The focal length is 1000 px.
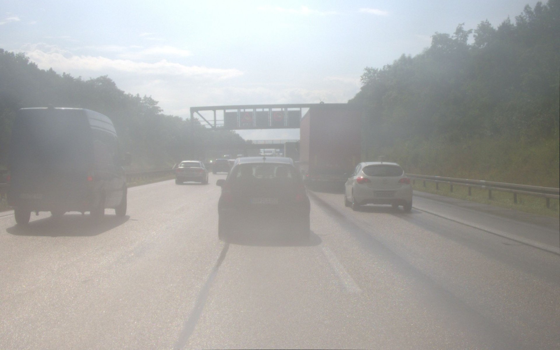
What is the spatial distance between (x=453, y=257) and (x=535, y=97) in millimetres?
45026

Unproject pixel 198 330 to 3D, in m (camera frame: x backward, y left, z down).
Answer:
(-8.78, 0.70, 1.39)

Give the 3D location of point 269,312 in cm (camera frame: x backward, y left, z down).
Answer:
(-1008, 9, 141)

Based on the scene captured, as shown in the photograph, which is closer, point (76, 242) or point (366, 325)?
point (366, 325)

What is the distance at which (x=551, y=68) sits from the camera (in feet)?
195

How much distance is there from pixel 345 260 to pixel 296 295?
4198 millimetres

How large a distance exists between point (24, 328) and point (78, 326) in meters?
0.50

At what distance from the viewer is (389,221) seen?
2466cm

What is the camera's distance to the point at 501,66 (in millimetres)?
65469

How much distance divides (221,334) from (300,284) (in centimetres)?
365

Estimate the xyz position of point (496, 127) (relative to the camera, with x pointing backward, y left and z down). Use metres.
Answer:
(-66.45, -14.53, -2.88)

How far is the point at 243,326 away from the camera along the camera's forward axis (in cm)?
893

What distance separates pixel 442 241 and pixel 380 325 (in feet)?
31.9

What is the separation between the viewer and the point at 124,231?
20658mm

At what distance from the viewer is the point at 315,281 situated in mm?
12358

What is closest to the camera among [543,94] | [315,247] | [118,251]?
[118,251]

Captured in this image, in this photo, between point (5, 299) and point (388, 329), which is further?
point (5, 299)

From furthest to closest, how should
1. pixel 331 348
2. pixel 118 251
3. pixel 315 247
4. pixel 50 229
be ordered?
pixel 50 229 → pixel 315 247 → pixel 118 251 → pixel 331 348

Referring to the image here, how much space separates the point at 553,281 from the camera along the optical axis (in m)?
12.9

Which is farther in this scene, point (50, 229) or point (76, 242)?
point (50, 229)

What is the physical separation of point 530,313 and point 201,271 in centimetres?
506

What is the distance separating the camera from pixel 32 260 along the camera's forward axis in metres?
14.8

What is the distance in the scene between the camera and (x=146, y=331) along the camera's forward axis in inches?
354
